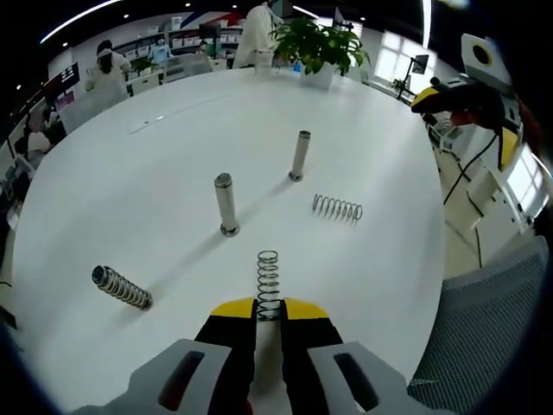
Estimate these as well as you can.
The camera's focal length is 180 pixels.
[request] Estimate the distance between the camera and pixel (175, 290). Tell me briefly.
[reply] 0.119 meters.
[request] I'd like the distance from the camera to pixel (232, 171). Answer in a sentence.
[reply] Pixel (232, 171) sits about 0.208 meters away.
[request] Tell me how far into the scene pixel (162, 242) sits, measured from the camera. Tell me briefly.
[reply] Roughly 0.143 meters from the viewpoint.
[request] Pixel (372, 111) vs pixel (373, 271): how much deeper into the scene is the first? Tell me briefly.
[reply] Something like 0.354 meters.
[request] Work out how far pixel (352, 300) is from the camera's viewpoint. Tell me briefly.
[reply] About 0.126 meters.
